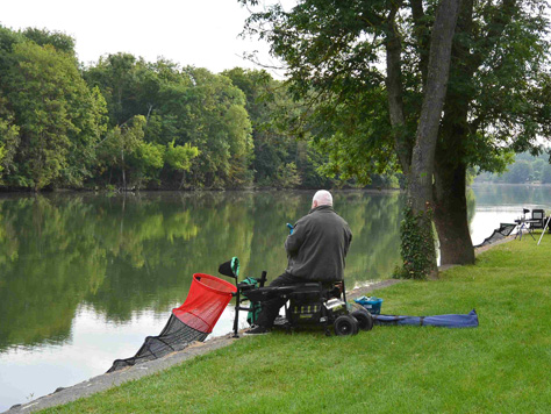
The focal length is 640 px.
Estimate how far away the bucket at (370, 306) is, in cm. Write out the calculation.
Endpoints: (354, 301), (381, 307)
Actual size ~ 35.6 cm
Apparent size = sqrt((381 - 354)**2 + (307 - 301)**2) = 28 px
Distance from the camera = focal length * actual size / apparent size = 640 * 35.6 / 28 = 813.7 cm
